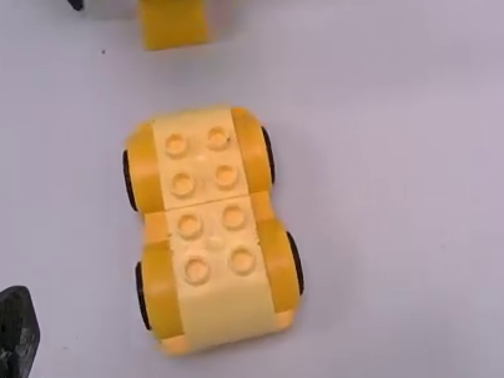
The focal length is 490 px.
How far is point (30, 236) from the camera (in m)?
0.21
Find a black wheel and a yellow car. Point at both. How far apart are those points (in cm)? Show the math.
Black wheel: at (293, 248), depth ≈ 18.7 cm
Yellow car: at (218, 276), depth ≈ 16.9 cm
Offset in the image plane ≈ 2.7 cm
Depth offset = 18.7 − 16.9 = 1.8 cm
Distance = √(offset in the image plane² + depth offset²) = √(2.7² + 1.8²) = 3.2 cm
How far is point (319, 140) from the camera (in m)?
0.24
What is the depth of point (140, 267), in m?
0.18
